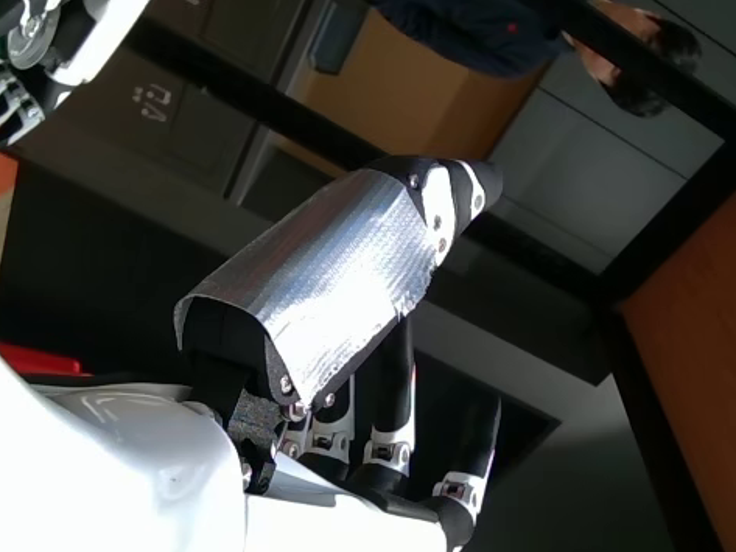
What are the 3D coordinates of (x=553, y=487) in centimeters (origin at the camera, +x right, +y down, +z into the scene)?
(85.2, 97.5, 274.4)

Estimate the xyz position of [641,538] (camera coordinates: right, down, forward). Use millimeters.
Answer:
(1330, 1277, 2863)

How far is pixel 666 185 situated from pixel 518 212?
1.715 feet

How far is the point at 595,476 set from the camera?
2.67 meters

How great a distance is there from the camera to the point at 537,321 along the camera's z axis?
100.49 inches

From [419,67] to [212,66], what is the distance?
1524mm

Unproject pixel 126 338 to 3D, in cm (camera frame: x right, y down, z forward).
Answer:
(-124.2, 32.2, 313.2)

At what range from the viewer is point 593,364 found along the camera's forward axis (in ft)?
8.22

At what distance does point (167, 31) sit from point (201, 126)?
1.37m

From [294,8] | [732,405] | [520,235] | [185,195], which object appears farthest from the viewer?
[185,195]

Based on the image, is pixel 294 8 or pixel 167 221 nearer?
pixel 294 8

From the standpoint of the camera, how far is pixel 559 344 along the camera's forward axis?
8.219 ft

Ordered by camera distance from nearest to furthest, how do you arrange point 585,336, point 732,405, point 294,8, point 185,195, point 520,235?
point 732,405 < point 520,235 < point 294,8 < point 185,195 < point 585,336

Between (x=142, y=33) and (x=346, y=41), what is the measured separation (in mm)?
1221

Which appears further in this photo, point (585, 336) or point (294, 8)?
point (585, 336)

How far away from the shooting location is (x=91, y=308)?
3.10 metres

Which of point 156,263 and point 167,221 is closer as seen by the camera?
point 167,221

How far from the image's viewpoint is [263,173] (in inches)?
93.13

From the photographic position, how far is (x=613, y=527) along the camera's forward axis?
2.85m

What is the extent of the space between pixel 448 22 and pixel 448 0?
63 millimetres

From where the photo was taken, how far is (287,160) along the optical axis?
8.170ft

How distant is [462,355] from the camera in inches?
94.43

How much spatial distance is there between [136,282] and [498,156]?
1823 mm
